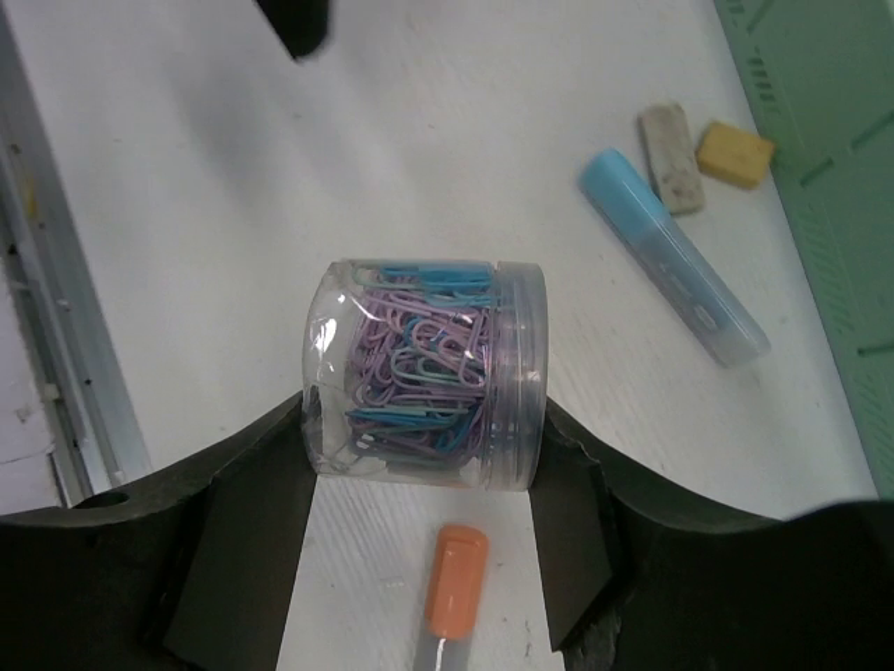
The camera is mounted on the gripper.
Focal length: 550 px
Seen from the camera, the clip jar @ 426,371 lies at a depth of 11.4 cm.
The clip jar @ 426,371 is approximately 5.2 cm in width.
